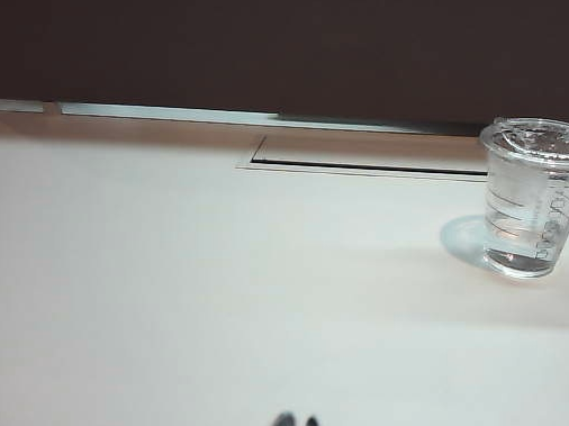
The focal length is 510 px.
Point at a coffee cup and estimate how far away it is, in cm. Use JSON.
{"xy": [538, 197], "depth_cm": 38.6}
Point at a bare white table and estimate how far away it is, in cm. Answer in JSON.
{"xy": [150, 298], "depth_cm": 39.8}
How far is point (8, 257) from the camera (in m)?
0.443
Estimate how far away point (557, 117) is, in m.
0.718
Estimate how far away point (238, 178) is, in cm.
60.5
